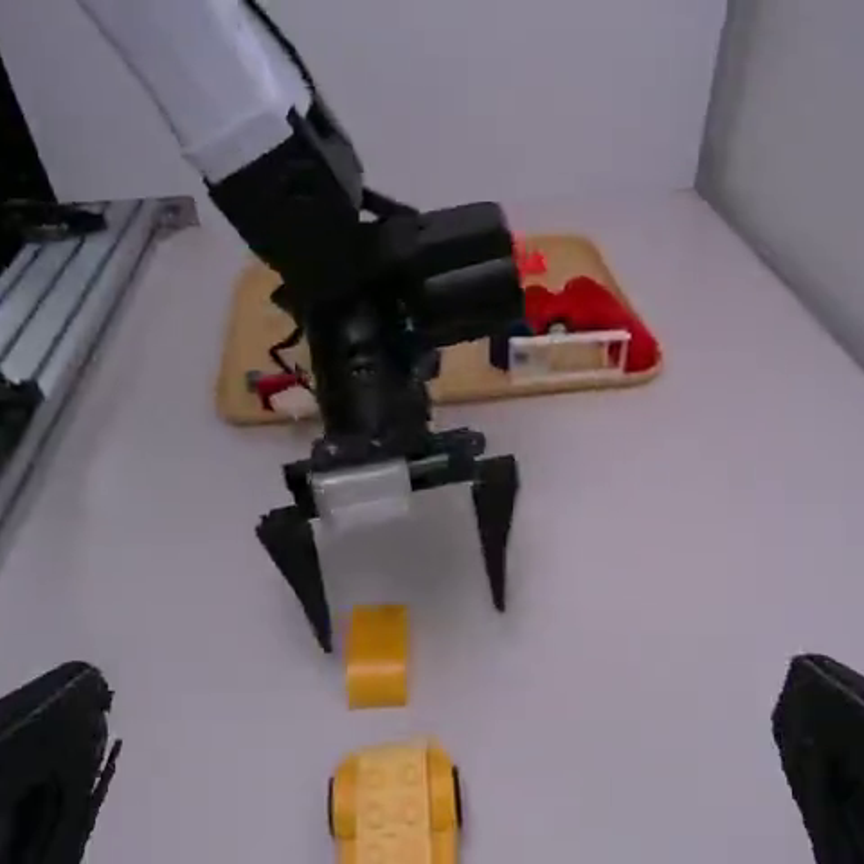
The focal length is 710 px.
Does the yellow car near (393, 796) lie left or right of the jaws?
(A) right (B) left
(B) left
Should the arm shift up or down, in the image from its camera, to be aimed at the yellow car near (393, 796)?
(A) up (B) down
(B) down
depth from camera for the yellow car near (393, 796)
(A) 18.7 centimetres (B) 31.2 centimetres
(B) 31.2 centimetres
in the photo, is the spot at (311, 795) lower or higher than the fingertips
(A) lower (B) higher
(A) lower
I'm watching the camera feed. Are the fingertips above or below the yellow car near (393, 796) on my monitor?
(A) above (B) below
(A) above
